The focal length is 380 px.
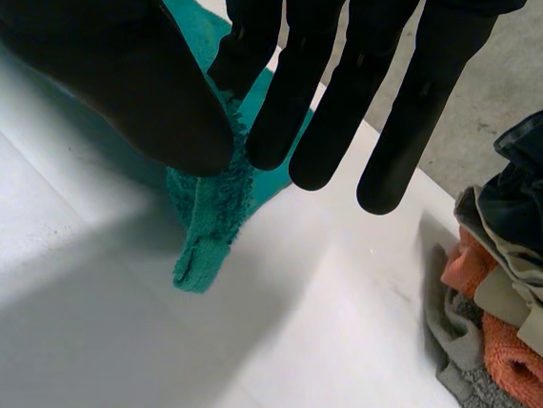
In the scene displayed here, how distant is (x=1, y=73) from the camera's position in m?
0.198

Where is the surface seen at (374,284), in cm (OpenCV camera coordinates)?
(7.4, 5.8, 27.1)

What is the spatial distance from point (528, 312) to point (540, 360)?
0.97 inches

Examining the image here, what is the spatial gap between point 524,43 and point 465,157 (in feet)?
0.570

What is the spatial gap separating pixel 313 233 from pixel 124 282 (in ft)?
0.481

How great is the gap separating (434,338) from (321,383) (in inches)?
4.73

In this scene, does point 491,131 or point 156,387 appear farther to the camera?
point 491,131

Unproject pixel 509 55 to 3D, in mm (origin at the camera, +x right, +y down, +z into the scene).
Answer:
(337, -210, 534)

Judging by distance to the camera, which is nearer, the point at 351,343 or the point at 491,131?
the point at 351,343

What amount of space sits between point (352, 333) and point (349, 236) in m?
0.090

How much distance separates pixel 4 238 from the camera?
0.476 feet

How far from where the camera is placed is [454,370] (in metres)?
0.233

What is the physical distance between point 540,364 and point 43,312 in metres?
0.236

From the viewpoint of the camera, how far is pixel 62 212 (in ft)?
0.550

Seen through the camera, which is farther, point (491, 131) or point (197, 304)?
point (491, 131)

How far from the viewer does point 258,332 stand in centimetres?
18.4

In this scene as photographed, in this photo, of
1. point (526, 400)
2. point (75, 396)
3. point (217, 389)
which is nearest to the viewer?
point (75, 396)

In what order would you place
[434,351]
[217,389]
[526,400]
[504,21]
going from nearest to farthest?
1. [217,389]
2. [526,400]
3. [434,351]
4. [504,21]

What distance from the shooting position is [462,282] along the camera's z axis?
258 mm

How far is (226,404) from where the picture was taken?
151 millimetres

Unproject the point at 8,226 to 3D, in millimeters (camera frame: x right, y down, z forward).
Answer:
(-107, 9, 149)

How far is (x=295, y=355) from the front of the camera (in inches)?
7.39

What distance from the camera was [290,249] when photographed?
24.3 centimetres
